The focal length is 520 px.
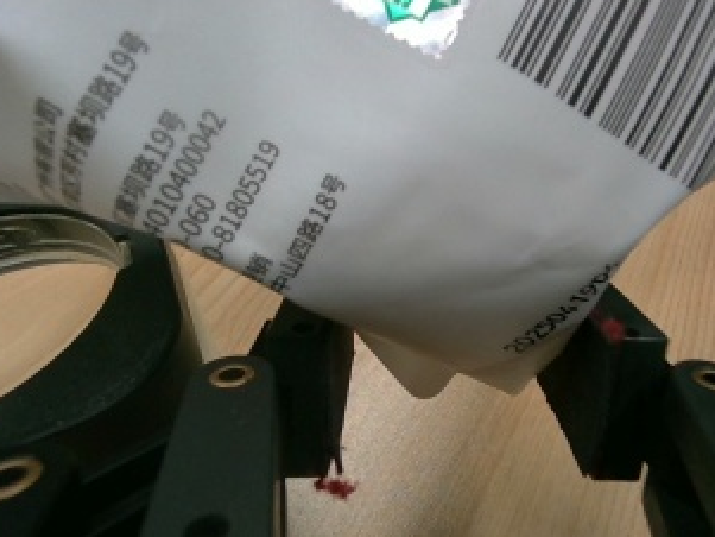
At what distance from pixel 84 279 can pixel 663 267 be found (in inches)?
9.42

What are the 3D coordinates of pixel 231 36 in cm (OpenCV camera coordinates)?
(-1.3, -2.5, 5.6)

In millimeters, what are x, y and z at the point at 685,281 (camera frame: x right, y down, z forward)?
(129, 5, 193)

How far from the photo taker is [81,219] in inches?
4.27

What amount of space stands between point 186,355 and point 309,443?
0.029 m

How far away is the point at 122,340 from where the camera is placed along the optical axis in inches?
3.28

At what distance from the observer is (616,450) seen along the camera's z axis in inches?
2.78

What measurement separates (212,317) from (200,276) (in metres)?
0.026

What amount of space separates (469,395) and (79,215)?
0.392ft

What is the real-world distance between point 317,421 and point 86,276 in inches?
7.43

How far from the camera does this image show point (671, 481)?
6.5 centimetres

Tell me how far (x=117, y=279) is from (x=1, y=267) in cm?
4.3

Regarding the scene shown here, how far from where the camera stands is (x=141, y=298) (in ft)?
0.297

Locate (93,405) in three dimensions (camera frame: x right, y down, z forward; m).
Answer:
(-0.036, 0.019, 0.073)

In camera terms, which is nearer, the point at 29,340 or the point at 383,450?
the point at 383,450

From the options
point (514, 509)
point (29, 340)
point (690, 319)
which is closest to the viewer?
point (514, 509)

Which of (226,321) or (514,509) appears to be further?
(226,321)

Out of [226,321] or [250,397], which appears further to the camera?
[226,321]

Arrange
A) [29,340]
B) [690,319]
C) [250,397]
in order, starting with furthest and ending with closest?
[29,340] → [690,319] → [250,397]

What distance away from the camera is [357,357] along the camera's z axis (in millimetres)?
180

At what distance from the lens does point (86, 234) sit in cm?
11.0

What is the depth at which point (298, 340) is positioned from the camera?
7.0 centimetres

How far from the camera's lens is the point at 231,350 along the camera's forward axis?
188mm
